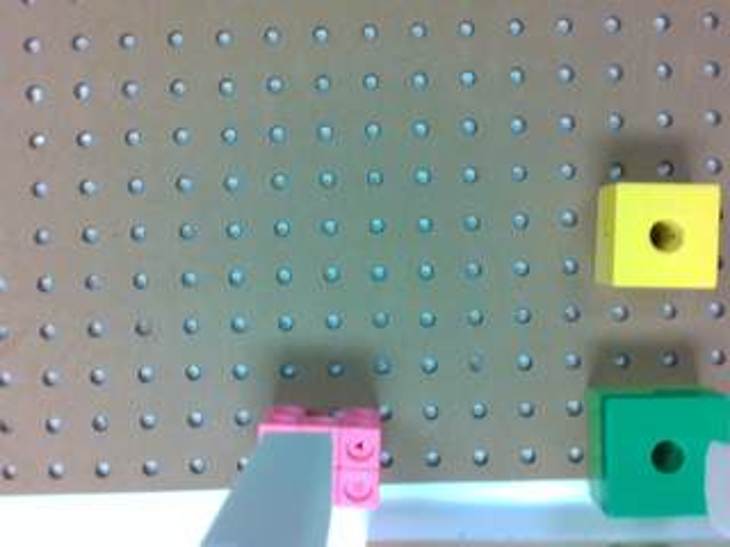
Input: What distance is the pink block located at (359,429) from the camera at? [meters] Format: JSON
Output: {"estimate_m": 0.336}
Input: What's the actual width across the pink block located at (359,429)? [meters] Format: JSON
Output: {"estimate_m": 0.019}
